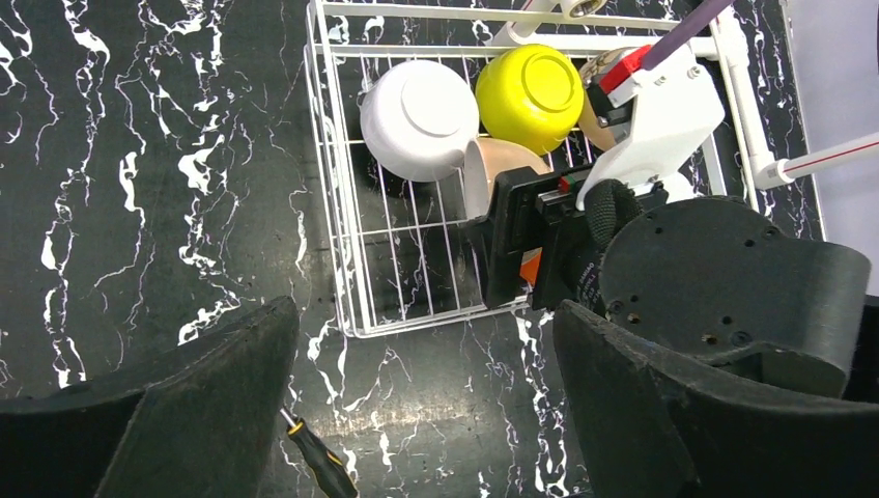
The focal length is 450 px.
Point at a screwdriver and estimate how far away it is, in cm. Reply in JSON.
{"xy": [324, 464], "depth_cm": 38.5}
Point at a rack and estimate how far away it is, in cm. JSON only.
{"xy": [401, 251], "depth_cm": 45.4}
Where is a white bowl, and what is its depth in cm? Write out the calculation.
Position in the image: (419, 109)
Opposite edges: (391, 171), (446, 68)
Size in the image = √((446 - 391)² + (171 - 68)²) = 117 px
True size ≈ 10.2 cm
Depth = focal length × true size / size in the image = 450 × 10.2 / 117 = 39.2 cm
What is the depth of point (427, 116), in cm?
37.4
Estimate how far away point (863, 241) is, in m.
0.672
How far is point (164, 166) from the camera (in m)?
0.394
